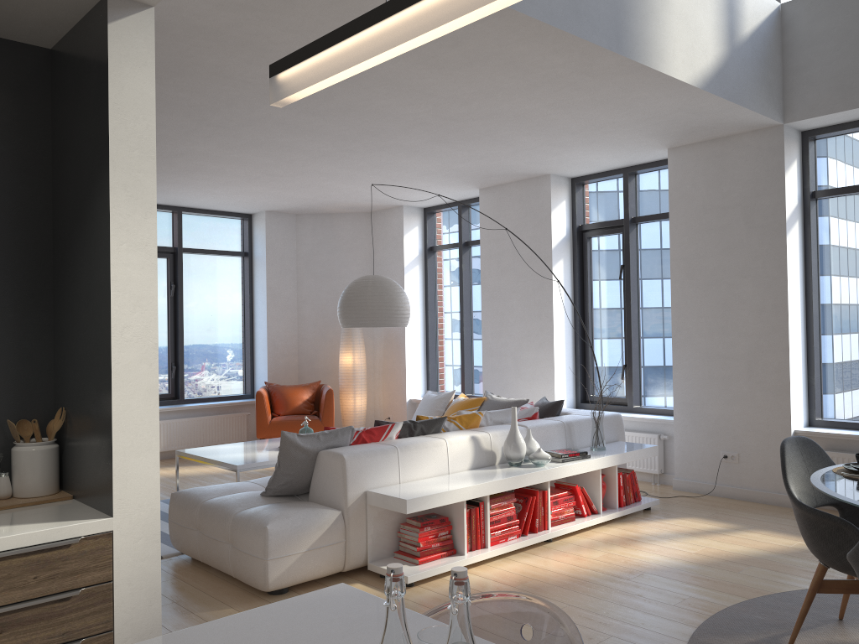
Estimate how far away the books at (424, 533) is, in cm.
445.8
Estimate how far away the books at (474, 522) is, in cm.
464.8
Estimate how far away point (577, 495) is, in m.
5.259
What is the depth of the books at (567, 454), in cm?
528.6
